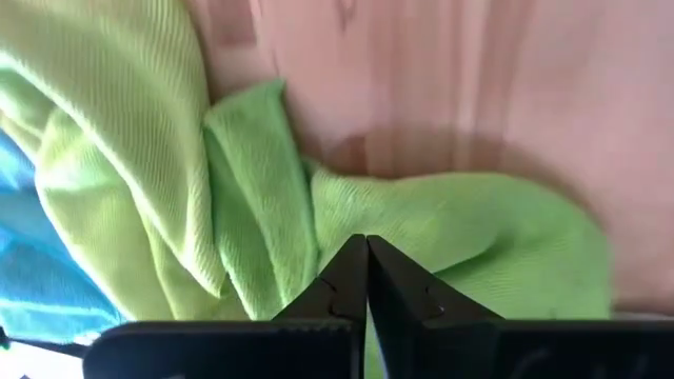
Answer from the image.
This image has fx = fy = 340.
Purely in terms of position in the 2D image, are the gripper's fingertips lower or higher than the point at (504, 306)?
Higher

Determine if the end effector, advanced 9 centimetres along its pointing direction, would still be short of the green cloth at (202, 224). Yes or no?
No

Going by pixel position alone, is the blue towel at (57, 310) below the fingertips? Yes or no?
Yes

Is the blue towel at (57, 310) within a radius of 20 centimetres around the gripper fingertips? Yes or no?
No

